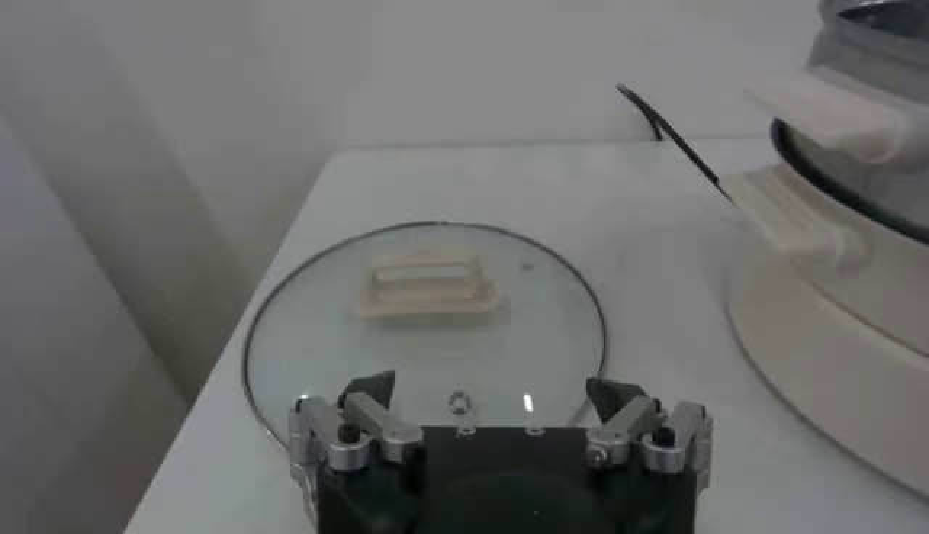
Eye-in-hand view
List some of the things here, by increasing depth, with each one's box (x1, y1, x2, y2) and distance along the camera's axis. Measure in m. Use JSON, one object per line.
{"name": "beige electric pot", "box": [721, 0, 929, 495], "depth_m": 0.258}
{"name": "glass pot lid", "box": [242, 222, 607, 441], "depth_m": 0.366}
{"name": "black power cord", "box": [617, 84, 729, 199], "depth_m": 0.637}

